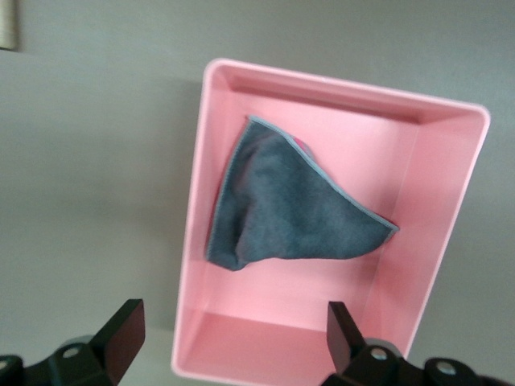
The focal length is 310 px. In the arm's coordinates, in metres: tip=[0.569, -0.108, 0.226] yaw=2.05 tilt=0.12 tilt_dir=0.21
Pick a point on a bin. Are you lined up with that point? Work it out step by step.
Bin: at (450, 177)
Spot straight below the gripper: (253, 205)
Error right in the picture ≈ 0.192 m
Error up in the picture ≈ 0.041 m
Picture right, in the arm's axes = (cos(yaw), sin(yaw)) = (cos(2.05), sin(2.05)) = (-0.461, 0.887)
Picture up, in the arm's axes = (-sin(yaw), cos(yaw)) = (-0.887, -0.461)
Move = error right * picture right + error up * picture up = 0.192 * (-0.461, 0.887) + 0.041 * (-0.887, -0.461) = (-0.125, 0.151) m
Target = tip + move = (0.569, -0.108) + (-0.125, 0.151) = (0.444, 0.043) m
Length of the move = sqrt((-0.125)^2 + 0.151^2) = 0.196 m
Lined up (within 0.02 m)? 0.196 >= 0.02, so no
